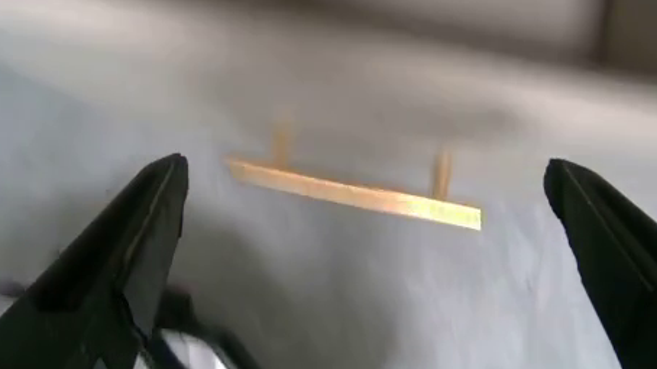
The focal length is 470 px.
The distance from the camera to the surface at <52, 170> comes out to 68.5 cm.
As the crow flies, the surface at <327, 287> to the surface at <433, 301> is 15.0 cm.
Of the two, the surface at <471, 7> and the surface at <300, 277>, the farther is the surface at <300, 277>.
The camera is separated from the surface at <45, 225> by 68.1 cm.
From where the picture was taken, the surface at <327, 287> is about 67.2 cm away.
